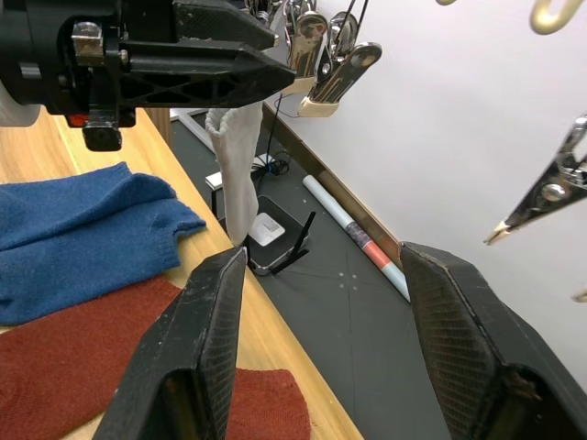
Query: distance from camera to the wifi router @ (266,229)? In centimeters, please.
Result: Somewhere near 111.6 cm.
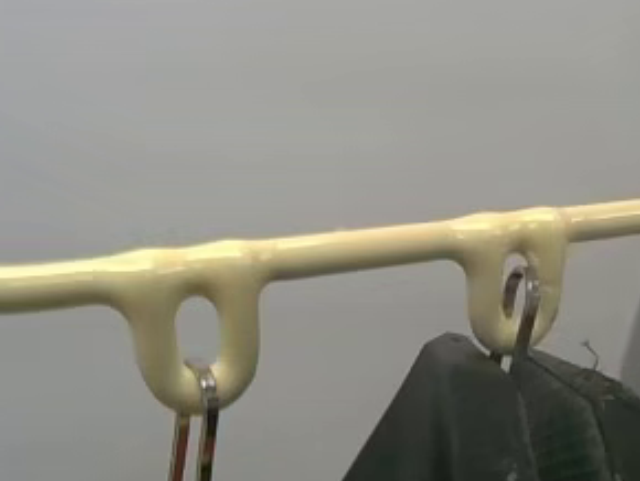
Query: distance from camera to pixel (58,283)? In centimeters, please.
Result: Somewhere near 9.4 cm.
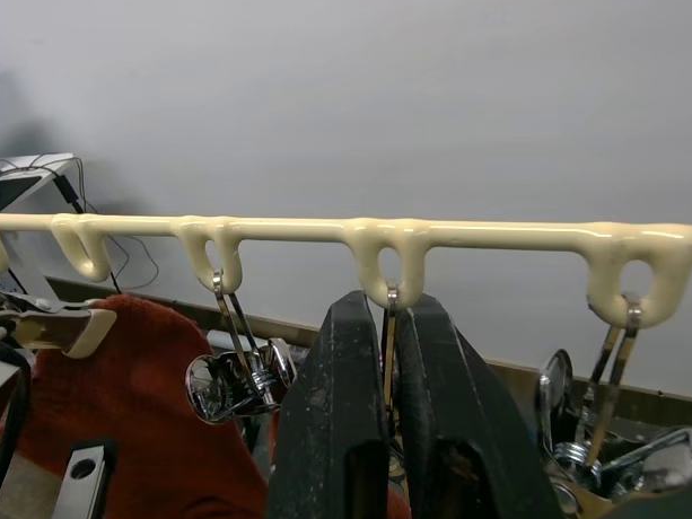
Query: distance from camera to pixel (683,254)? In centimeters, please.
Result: Somewhere near 8.0 cm.
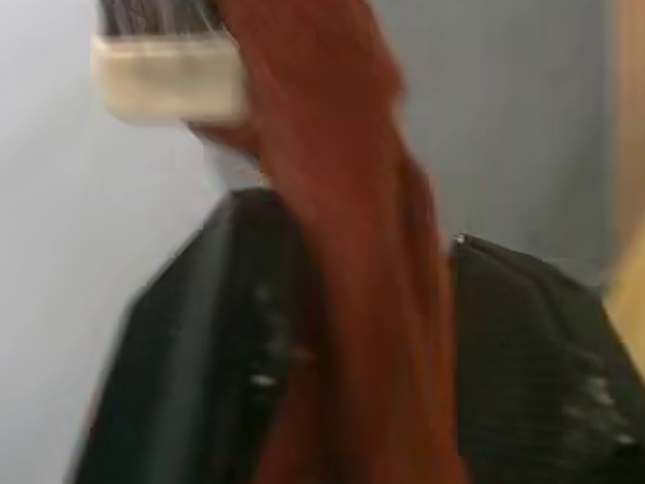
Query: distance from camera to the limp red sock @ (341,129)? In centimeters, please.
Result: Somewhere near 8.1 cm.
